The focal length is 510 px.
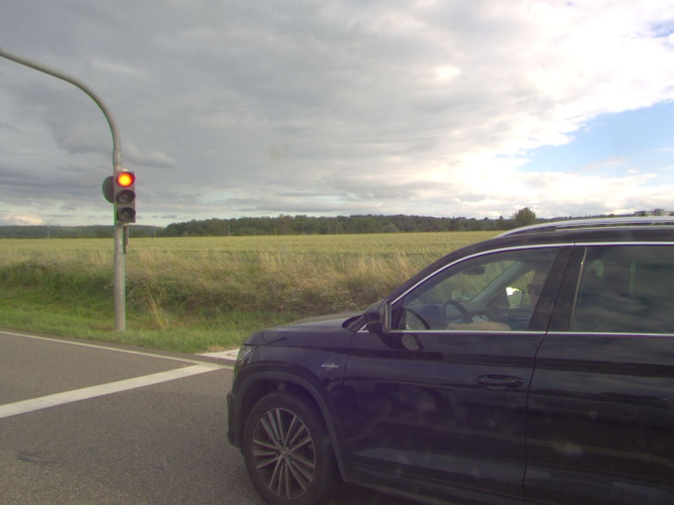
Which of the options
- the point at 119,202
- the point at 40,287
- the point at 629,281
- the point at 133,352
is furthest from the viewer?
the point at 40,287

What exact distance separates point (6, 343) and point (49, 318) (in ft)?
13.9

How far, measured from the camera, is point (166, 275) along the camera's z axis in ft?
54.4

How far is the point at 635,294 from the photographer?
87.5 inches

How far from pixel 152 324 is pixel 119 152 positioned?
3.92m

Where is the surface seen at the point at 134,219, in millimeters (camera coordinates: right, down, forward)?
(-4439, -696, 12122)

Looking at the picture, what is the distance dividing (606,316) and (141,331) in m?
10.00

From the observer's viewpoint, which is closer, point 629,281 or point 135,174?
point 629,281

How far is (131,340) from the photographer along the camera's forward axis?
10.0m

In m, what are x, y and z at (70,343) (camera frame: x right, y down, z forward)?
(-4.77, 1.59, 9.99)

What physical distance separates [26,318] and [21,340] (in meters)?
4.34

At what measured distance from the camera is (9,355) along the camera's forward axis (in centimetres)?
899

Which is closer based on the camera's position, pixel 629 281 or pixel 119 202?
pixel 629 281

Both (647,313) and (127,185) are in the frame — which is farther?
(127,185)

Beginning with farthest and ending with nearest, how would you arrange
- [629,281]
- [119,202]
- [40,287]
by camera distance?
[40,287] > [119,202] > [629,281]

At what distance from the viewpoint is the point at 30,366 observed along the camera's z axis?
802 centimetres

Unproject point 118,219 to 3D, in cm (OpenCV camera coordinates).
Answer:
(-476, -70, 1208)

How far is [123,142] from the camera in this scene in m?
12.3

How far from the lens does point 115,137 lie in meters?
12.2

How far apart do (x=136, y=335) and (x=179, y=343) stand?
147 cm

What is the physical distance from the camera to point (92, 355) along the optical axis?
873 cm

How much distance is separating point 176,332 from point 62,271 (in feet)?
40.6

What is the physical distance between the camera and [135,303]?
16883mm
